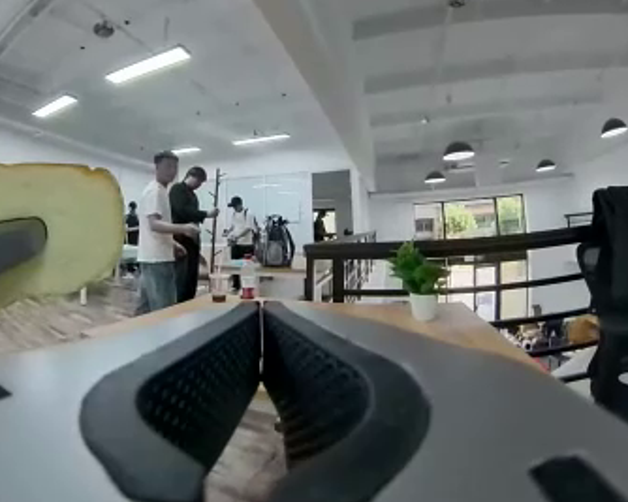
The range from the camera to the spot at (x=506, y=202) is 7.29 meters.
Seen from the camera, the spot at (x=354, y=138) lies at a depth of 3.74 meters.
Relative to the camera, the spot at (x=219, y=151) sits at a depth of 6.49 meters.
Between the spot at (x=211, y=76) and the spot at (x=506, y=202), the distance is 7.99 meters.
